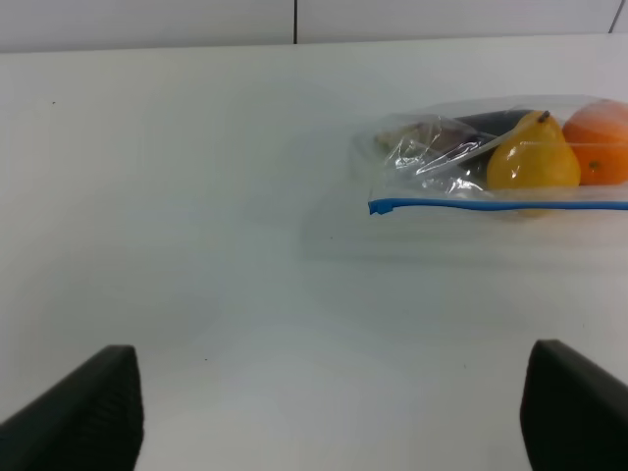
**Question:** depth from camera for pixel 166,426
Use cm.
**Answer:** 36 centimeters

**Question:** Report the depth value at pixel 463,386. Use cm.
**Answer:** 38 centimeters

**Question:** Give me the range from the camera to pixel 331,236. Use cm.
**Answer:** 47 centimeters

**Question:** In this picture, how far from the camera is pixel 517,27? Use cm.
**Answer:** 70 centimeters

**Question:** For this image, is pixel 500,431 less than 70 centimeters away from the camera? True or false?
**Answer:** true

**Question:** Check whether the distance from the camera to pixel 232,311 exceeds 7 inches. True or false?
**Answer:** true

